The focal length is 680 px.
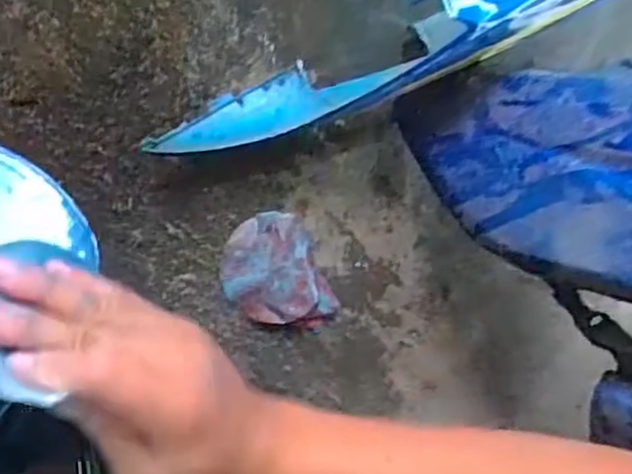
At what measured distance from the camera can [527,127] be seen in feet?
1.766

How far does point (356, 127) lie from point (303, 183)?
0.206 ft

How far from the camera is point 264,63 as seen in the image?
23.99 inches

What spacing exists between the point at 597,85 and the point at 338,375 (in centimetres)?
28.6

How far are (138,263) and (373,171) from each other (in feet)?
0.711

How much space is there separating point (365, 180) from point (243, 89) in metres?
0.130

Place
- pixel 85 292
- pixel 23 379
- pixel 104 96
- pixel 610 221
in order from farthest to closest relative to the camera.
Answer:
1. pixel 104 96
2. pixel 610 221
3. pixel 85 292
4. pixel 23 379

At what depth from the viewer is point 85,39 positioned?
1.871 ft

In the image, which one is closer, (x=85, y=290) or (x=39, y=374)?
(x=39, y=374)

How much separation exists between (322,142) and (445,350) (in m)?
0.212

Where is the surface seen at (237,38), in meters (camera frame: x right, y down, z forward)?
(-0.071, -0.163, 0.607)

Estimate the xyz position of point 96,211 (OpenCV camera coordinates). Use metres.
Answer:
(-0.188, -0.022, 0.569)

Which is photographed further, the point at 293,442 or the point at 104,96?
the point at 104,96

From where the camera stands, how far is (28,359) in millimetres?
256

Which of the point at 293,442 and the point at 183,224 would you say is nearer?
the point at 293,442

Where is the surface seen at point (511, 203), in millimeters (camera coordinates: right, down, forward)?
(129, -19, 527)

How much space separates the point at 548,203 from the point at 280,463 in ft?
0.909

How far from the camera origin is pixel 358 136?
2.030 ft

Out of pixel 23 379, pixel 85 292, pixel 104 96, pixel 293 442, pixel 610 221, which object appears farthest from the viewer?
pixel 104 96

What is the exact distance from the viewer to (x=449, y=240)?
64.3cm

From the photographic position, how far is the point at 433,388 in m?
0.629

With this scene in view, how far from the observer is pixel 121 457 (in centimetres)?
28.1

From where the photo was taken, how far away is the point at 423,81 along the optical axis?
22.36 inches
